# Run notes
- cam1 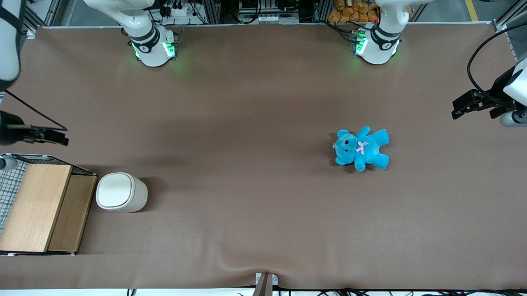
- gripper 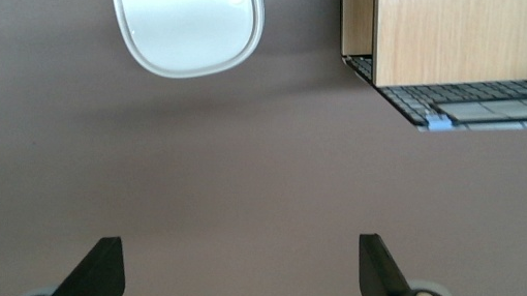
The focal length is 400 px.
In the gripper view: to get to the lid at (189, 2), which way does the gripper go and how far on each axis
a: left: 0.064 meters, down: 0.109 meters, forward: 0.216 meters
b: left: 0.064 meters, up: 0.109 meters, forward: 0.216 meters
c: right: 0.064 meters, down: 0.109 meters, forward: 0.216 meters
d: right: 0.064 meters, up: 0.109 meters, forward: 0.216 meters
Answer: b: left: 0.064 meters, up: 0.109 meters, forward: 0.216 meters
